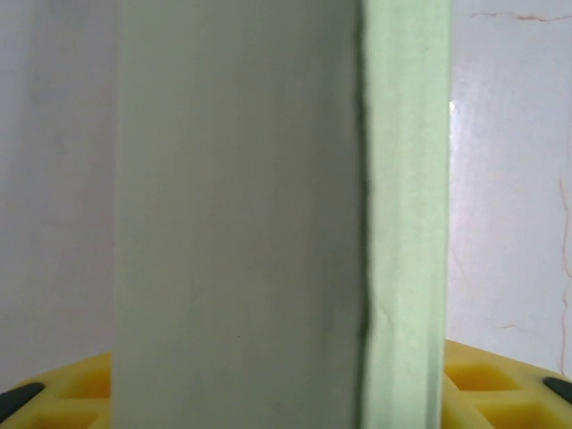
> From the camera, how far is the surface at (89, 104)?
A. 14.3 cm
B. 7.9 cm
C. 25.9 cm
A
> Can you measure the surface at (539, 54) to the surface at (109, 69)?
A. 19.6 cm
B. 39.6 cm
A
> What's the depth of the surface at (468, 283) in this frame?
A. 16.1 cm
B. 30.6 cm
A
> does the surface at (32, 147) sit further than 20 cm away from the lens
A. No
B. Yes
A
